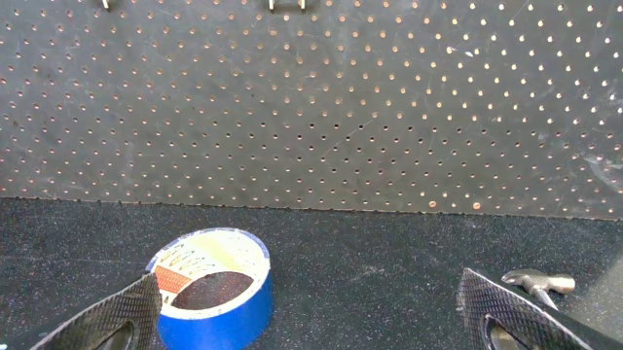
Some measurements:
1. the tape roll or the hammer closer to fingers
tape roll
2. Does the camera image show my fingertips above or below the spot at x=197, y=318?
above
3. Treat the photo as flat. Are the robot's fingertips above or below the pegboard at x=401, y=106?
below
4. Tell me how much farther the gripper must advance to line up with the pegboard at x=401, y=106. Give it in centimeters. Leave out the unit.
24.8
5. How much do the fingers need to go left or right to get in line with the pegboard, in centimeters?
8.8 to the right
